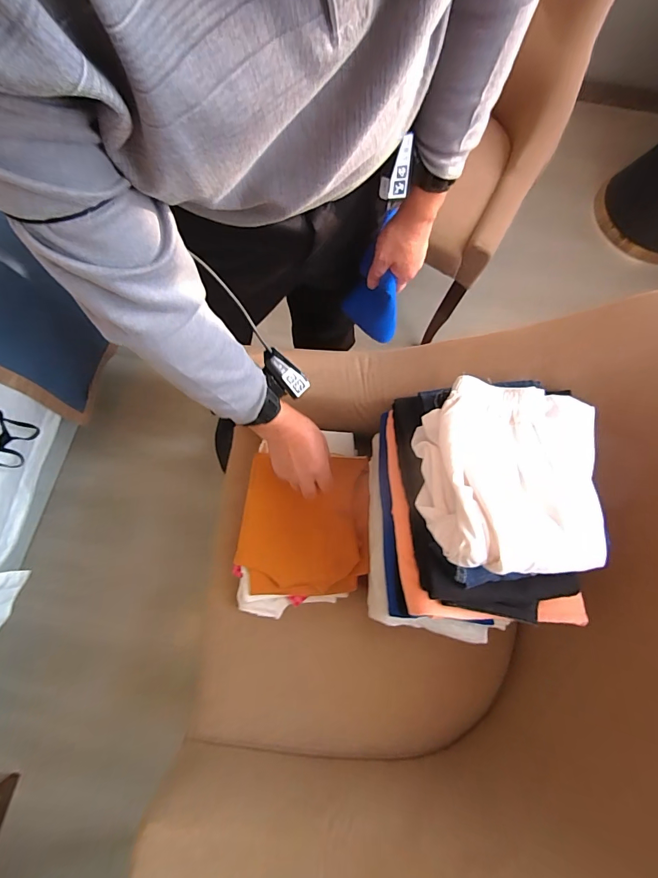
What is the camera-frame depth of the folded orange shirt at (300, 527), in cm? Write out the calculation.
Edges: (265, 452), (265, 594)
True size across the view ≈ 24.4 cm
Apparent size = 594 - 452 = 142 px
Focal length ≈ 390 px
Distance = focal length * true size / apparent size = 390 * 24.4 / 142 = 67.0 cm
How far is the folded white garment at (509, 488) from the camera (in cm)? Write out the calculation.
Edges: (503, 386), (503, 576)
True size across the view ≈ 22.3 cm
Apparent size = 576 - 386 = 190 px
Distance = focal length * true size / apparent size = 390 * 22.3 / 190 = 45.8 cm
